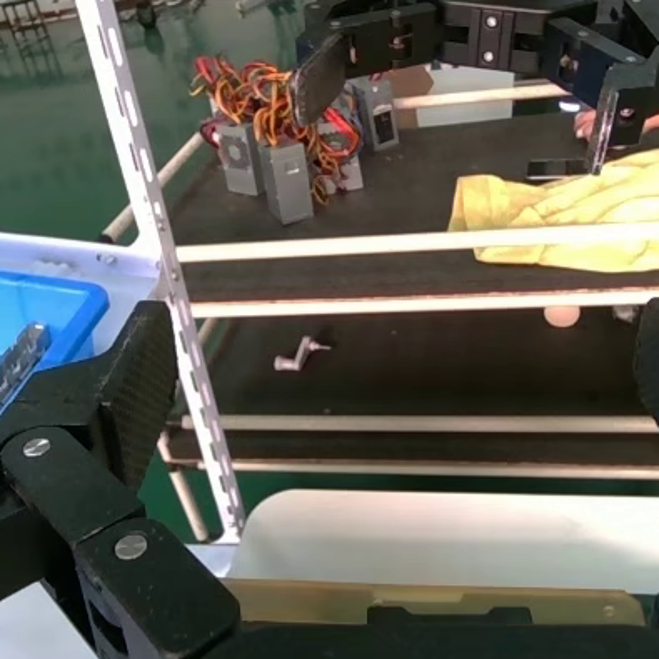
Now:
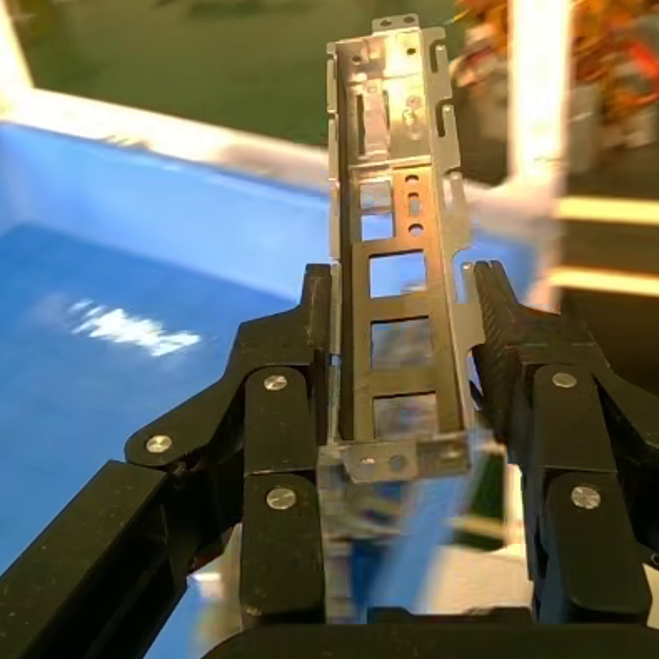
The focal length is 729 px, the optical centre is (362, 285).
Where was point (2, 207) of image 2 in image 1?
out of view
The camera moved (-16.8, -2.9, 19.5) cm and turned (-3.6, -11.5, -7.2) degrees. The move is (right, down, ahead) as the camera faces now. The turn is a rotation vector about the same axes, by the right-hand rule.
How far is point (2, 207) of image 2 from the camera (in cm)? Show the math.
In image 1: out of view, so can't triangulate
Depth by eye ≈ 48.0 cm
